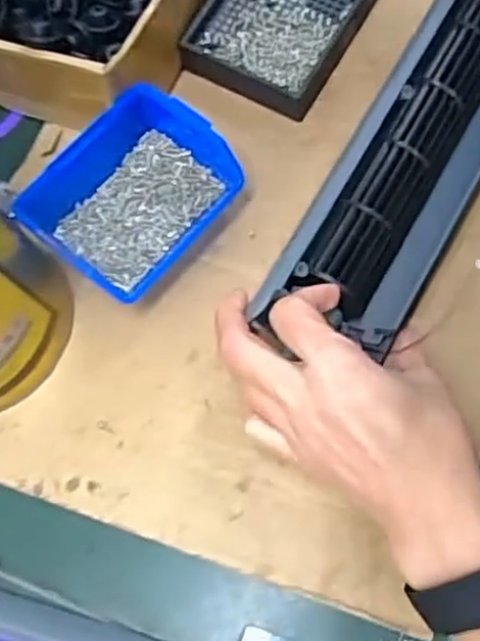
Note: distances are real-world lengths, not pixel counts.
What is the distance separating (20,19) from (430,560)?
36.4 cm

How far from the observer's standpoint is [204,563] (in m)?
0.369

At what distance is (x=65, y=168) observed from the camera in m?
0.409

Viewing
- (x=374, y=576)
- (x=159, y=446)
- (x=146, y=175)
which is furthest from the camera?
(x=146, y=175)

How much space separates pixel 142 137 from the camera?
436mm

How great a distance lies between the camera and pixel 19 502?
1.268ft

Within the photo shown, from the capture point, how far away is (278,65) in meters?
0.451

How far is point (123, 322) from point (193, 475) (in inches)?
4.01

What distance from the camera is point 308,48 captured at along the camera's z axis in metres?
0.453

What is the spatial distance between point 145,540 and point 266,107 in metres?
0.278

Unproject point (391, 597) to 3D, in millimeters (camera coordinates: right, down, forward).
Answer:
(79, 145, 343)

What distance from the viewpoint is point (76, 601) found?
36.7cm

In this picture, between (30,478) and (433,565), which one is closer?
(433,565)

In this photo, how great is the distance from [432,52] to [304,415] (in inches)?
8.80

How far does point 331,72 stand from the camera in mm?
450

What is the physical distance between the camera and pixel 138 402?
0.399m

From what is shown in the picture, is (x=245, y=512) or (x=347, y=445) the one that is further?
(x=245, y=512)

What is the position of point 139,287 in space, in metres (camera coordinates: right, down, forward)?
(-0.056, -0.018, 0.399)

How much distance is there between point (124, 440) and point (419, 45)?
0.904 feet

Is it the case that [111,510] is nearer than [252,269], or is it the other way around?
[111,510]

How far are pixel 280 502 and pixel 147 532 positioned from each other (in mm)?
74

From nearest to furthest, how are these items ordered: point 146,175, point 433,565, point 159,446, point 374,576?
point 433,565
point 374,576
point 159,446
point 146,175

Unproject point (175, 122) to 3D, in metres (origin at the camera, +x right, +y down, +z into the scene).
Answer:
(-0.038, -0.118, 0.428)
